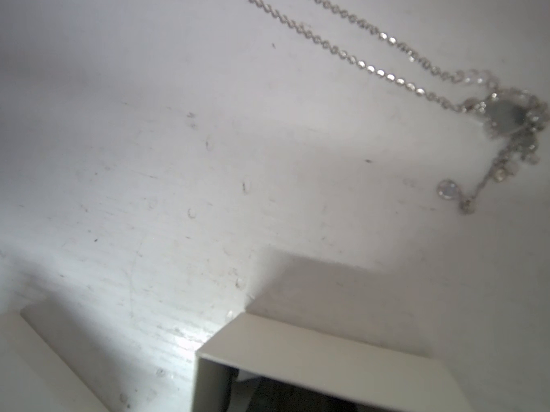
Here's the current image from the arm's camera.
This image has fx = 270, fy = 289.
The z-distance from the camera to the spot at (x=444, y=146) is 85 millimeters.
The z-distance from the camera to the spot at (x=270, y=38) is 101 millimeters.
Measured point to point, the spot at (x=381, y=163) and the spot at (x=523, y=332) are 68 millimeters apart.
